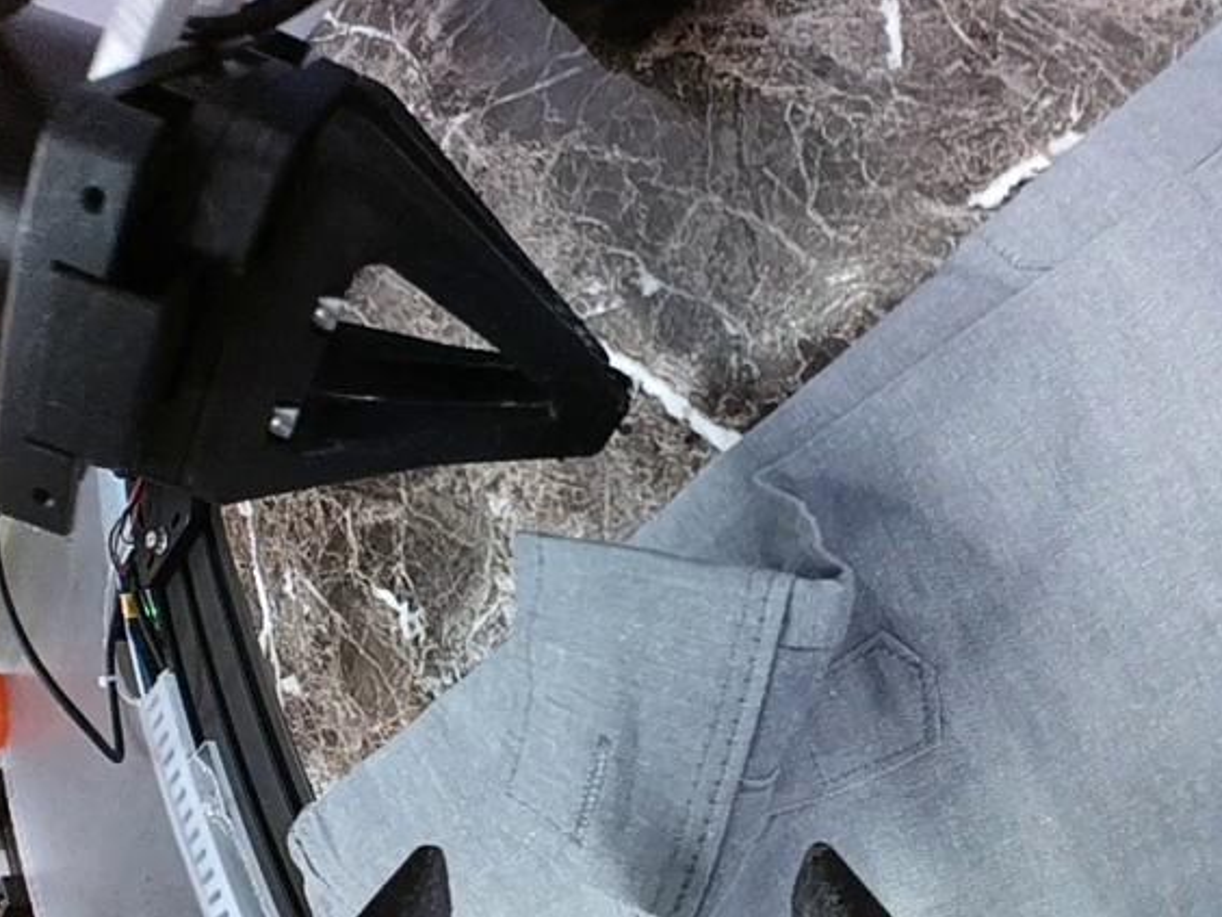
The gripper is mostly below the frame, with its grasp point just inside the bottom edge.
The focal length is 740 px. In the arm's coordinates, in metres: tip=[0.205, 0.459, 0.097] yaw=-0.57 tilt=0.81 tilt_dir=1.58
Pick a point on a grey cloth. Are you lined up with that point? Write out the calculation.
Grey cloth: pixel (982, 631)
Going straight down, the gripper lands at: (708, 835)
Gap right in the image ≈ 0.044 m
Gap up in the image ≈ 0.034 m
Image right, in the arm's axes = (cos(yaw), sin(yaw)) = (cos(-0.57), sin(-0.57)) = (0.842, -0.540)
Image up, in the arm's axes = (-sin(yaw), cos(yaw)) = (0.540, 0.842)
Move = gap right × image right + gap up × image up = 0.044 × (0.842, -0.540) + 0.034 × (0.540, 0.842) = (0.055, 0.005) m
Target = tip + move = (0.205, 0.459) + (0.055, 0.005) = (0.260, 0.464) m
Length of the move = √(0.055² + 0.005²) = 0.055 m
Lined up (within 0.02 m)? 0.055 ≥ 0.02, so no
